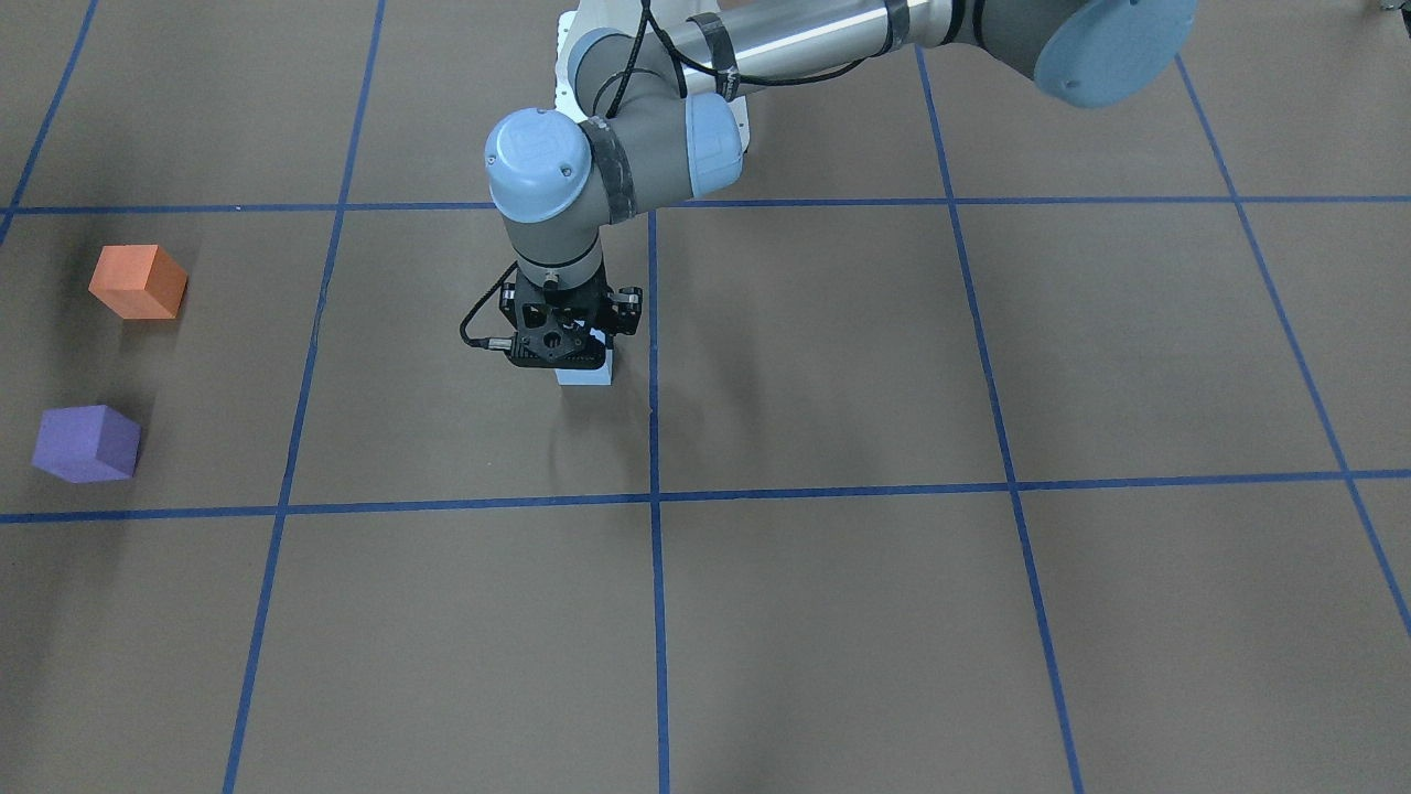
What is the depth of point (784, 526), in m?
0.823
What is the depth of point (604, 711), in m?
0.743
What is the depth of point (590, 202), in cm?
57.1
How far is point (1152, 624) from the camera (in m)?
0.805
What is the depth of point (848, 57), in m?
0.720
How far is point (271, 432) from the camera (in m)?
0.844
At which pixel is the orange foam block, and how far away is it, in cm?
(133, 281), 84.3 cm
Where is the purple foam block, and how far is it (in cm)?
(85, 443), 76.5 cm
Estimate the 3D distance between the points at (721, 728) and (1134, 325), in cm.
70.4
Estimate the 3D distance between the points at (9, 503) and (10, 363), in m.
0.170
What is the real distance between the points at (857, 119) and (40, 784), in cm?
117.5
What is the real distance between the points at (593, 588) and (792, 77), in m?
0.541
